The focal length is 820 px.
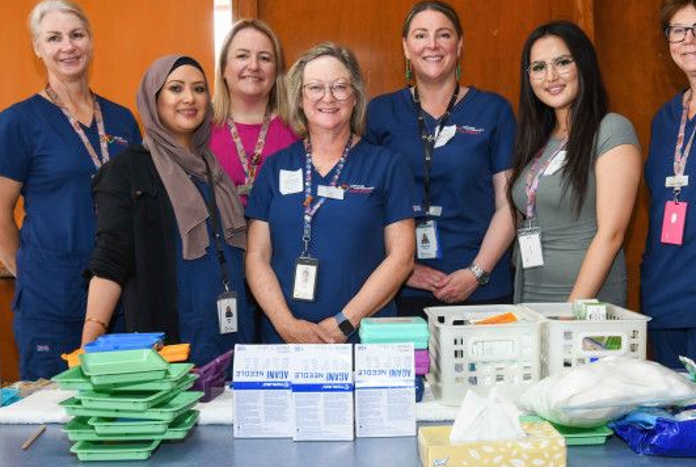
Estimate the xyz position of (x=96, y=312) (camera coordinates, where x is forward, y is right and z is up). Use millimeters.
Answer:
(2353, -710, -224)

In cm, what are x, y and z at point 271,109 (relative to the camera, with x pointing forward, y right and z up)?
(307, -28, 46)

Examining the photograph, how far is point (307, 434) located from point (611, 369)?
0.65 m

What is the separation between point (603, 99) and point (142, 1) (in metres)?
2.31

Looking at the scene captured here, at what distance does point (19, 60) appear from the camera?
399 cm

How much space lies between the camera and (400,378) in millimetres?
1740

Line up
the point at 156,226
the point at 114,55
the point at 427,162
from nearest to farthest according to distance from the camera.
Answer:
1. the point at 156,226
2. the point at 427,162
3. the point at 114,55

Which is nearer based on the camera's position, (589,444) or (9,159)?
(589,444)

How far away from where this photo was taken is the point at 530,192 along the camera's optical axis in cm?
263

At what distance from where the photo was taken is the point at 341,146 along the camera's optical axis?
264cm

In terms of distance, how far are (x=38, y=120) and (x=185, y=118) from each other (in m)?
0.64

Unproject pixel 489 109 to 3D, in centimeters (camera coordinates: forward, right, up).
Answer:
(293, 51, 45)

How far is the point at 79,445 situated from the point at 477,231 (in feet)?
5.40

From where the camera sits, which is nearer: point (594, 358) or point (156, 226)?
point (594, 358)

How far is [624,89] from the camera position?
3785 mm

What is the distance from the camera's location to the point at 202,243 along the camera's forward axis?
2.47m

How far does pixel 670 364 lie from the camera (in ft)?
8.43

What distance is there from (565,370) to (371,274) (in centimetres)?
87

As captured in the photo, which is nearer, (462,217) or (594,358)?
(594,358)

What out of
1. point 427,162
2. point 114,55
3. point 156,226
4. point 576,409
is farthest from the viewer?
point 114,55

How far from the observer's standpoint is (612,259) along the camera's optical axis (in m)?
2.48

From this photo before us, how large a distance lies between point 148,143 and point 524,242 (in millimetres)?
1225

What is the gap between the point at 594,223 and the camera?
8.33ft
